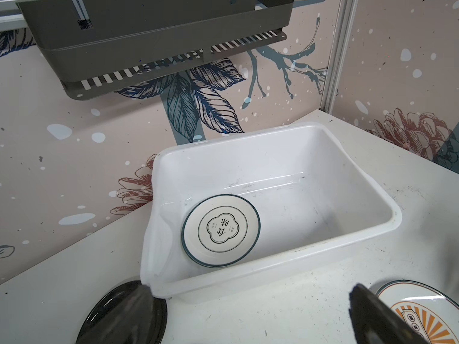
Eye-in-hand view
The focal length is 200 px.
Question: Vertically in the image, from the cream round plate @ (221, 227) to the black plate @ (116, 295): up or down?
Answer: down

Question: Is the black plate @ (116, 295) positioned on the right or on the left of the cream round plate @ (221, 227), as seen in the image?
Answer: left

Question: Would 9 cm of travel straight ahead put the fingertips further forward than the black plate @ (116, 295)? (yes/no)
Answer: no

